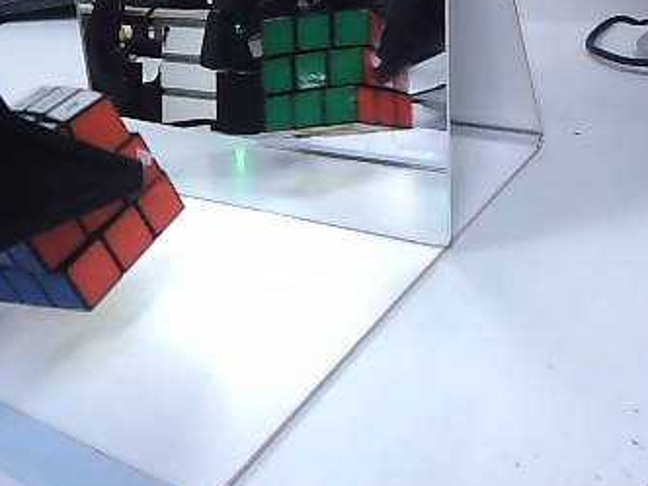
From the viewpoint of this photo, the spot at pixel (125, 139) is 30 centimeters away.
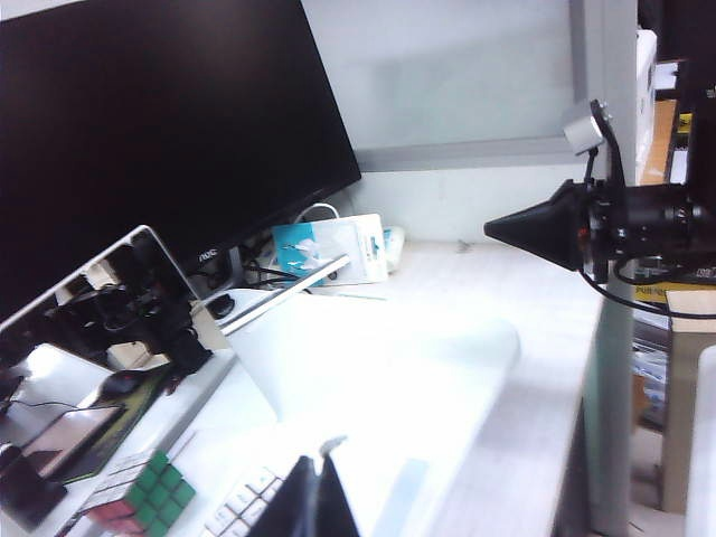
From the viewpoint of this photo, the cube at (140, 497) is 43 centimeters away.
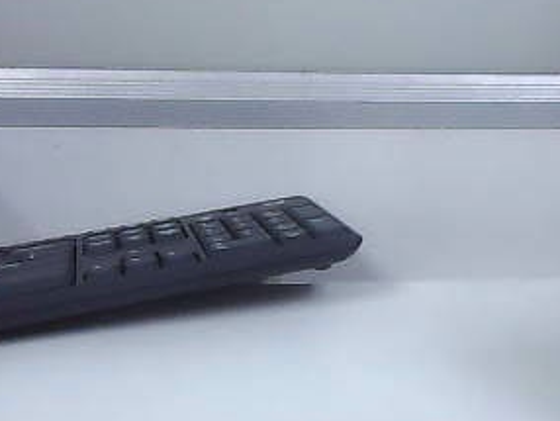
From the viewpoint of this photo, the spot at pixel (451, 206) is 58 centimeters away.
